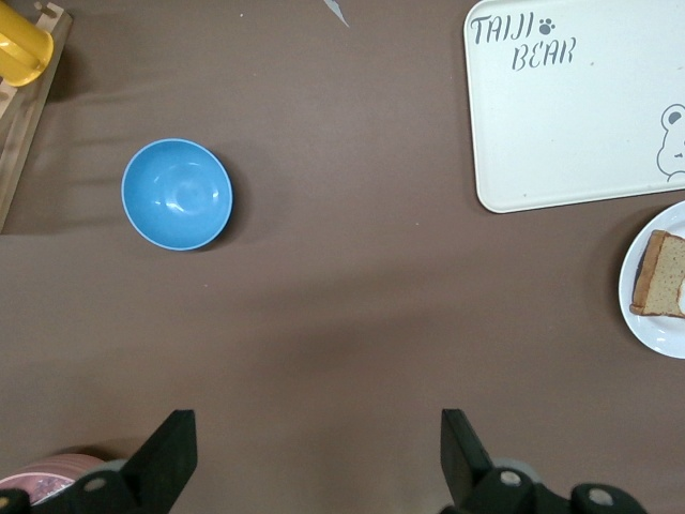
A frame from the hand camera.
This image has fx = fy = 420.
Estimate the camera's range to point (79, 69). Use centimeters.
52.5
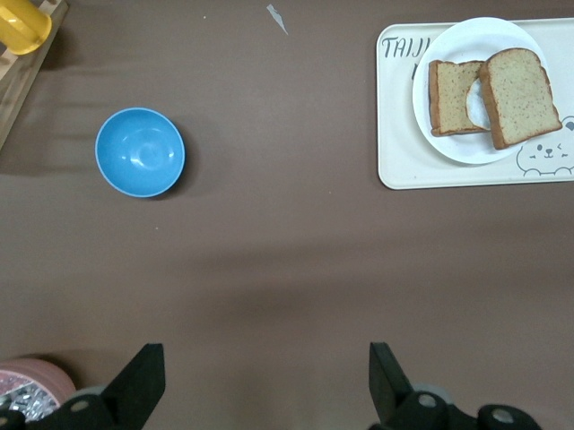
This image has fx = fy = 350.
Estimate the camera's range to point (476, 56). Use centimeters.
57.5
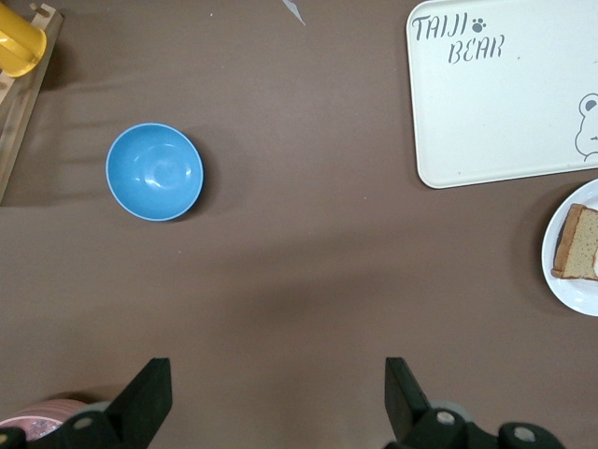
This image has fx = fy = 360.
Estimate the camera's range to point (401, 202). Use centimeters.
56.0
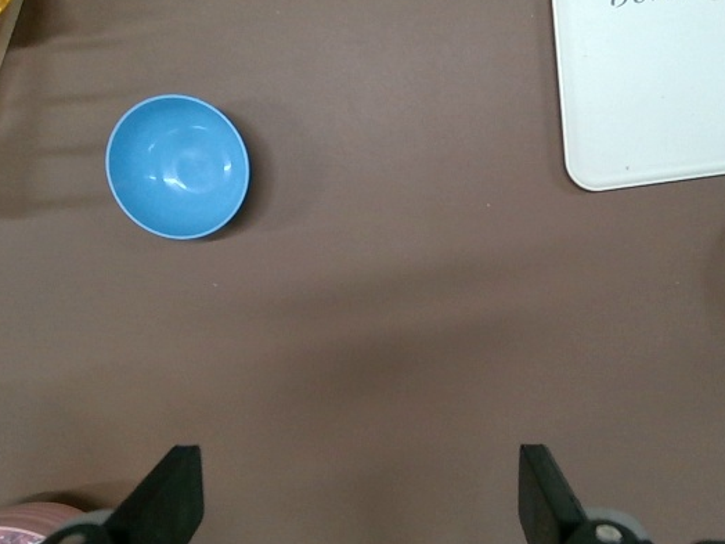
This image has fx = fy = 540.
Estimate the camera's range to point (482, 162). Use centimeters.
54.3
